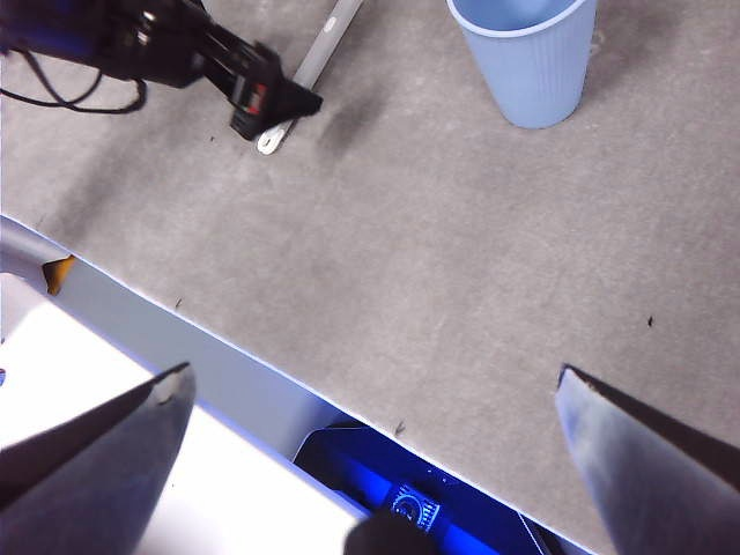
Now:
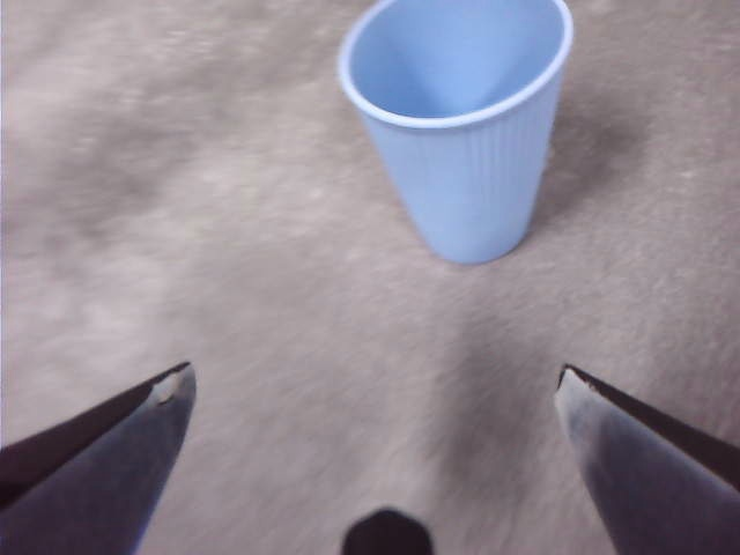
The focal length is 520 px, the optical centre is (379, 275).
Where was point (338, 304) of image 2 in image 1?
[440, 163]
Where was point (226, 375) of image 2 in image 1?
[367, 212]
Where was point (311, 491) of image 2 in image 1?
[429, 277]
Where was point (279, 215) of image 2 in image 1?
[393, 99]
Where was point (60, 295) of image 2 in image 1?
[244, 166]
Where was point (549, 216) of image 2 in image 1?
[597, 89]
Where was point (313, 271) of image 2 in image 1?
[421, 140]
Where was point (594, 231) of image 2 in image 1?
[630, 99]
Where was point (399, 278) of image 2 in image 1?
[484, 141]
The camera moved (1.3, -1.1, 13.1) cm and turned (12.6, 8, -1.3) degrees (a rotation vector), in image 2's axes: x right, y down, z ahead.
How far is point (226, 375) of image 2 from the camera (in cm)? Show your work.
Same point in image 1: (367, 212)
Lens distortion: small
Corrected for the turn = (367, 212) rotated by (-12.6, -8, 1.3) degrees = (294, 326)
Parallax in x = 294 - 226 = 68 px
Pixels from centre = 294 - 379 = -85 px
Depth = (focal length × move right - pixels from centre × move ahead) / parallax = (520 × 1.3 - (-85) × 13.1) / 68 = (676 - (-1113.5)) / 68 = 1789.5 / 68 = 26.3 cm
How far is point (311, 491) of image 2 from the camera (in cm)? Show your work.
Same point in image 1: (429, 277)
Lens distortion: small
Corrected for the turn = (429, 277) rotated by (-12.6, -8, 1.3) degrees = (355, 394)
Parallax in y = 394 - 491 = -97 px
Pixels from centre = 394 - 275 = 119 px
Depth = (focal length × move down - pixels from centre × move ahead) / parallax = (520 × (-1.1) - 119 × 13.1) / (-97) = (-572 - 1558.9) / (-97) = -2130.9 / (-97) = 22.0 cm
